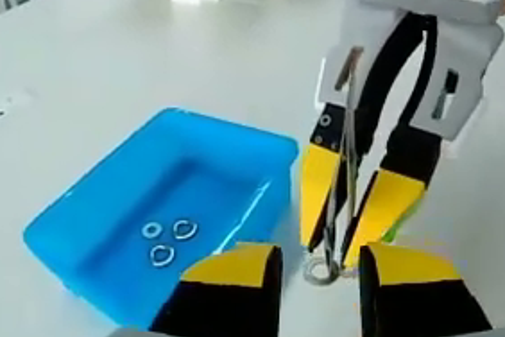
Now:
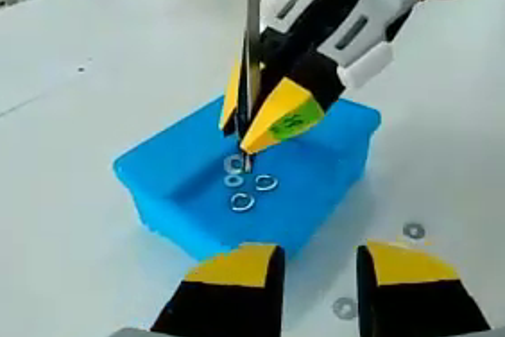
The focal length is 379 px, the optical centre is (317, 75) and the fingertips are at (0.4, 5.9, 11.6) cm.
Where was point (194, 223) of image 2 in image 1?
[114, 283]
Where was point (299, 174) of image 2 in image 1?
[219, 216]
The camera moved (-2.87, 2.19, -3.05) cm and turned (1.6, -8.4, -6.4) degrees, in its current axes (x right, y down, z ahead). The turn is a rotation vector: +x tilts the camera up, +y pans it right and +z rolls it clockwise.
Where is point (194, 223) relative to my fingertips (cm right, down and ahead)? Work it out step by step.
In image 1: (114, 283)
Lens distortion: too large to triangulate
Depth by eye ≈ 17.9 cm
Right of the camera ≈ -6.4 cm
Down from the camera ≈ 7.7 cm
From the fingertips = (right, down, depth) − fingertips = (-6.4, 7.7, 17.9) − (0.4, 5.9, 11.6) = (-6.8, 1.8, 6.3) cm
Is that point where the fingertips would close? no
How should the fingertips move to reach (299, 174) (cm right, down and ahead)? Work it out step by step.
In image 1: (219, 216)
Lens distortion: too large to triangulate
Depth by eye ≈ 29.5 cm
Right of the camera ≈ -1.4 cm
Down from the camera ≈ 7.9 cm
From the fingertips = (right, down, depth) − fingertips = (-1.4, 7.9, 29.5) − (0.4, 5.9, 11.6) = (-1.8, 2.0, 17.9) cm
Is that point where the fingertips would close? no
